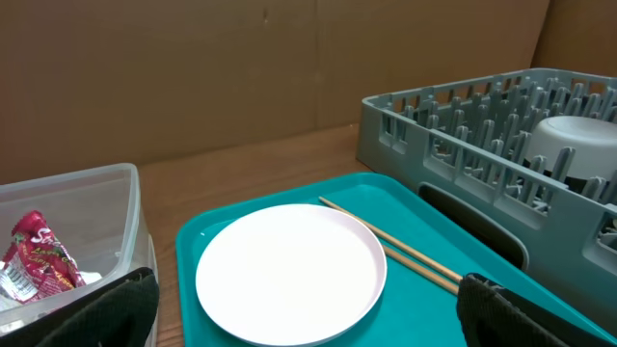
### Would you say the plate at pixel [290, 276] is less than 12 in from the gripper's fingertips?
yep

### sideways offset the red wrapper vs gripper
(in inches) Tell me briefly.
Close to 8.4 in to the left.

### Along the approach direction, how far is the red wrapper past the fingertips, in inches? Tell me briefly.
4.4 in along the approach axis.

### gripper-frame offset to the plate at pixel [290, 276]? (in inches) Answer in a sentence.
Go 0.7 in to the left, 6.2 in down and 6.5 in forward.

